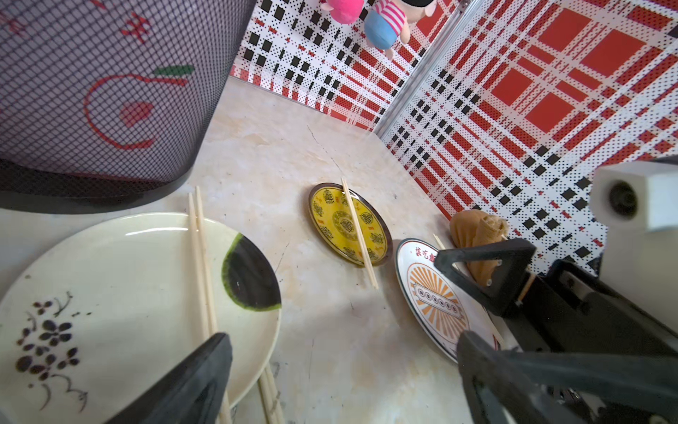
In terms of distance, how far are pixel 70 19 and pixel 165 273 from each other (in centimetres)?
14.8

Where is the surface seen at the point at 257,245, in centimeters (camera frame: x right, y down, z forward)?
(-9.1, 3.6, 25.4)

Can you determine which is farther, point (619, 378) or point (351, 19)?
point (351, 19)

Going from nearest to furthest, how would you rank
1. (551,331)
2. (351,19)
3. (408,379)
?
(551,331)
(408,379)
(351,19)

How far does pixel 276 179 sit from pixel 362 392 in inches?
10.35

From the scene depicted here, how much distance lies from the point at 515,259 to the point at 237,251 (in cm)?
24.9

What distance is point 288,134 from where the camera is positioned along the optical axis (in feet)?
1.52

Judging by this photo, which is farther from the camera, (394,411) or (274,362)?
(394,411)

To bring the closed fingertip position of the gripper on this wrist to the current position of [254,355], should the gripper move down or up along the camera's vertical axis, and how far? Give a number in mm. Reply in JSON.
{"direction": "down", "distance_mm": 52}

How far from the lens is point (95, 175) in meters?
0.17

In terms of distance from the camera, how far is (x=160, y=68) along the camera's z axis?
0.15 m

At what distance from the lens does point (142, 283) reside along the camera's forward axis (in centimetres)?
17.0

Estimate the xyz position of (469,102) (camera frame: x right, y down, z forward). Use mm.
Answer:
(377, -297, 708)

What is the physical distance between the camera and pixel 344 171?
1.633 ft

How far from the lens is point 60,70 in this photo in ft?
0.40

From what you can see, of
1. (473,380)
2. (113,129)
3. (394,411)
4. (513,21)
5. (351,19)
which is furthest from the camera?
(513,21)

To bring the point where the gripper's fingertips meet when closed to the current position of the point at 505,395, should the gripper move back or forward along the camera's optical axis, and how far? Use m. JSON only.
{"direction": "back", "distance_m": 0.030}

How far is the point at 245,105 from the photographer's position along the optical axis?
44.5 centimetres

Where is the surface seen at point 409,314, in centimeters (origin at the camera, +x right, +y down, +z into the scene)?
(8.8, 13.1, 31.6)

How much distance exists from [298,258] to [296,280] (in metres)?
0.03

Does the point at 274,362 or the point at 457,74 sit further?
the point at 457,74

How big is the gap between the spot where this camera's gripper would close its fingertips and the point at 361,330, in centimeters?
17.7

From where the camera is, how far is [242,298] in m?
0.20

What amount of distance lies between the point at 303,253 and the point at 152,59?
20.5cm

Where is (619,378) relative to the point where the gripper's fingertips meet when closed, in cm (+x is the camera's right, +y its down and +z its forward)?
(11.8, 1.7, 0.6)

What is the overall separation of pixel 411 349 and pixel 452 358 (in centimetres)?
5.1

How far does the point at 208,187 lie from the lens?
0.27m
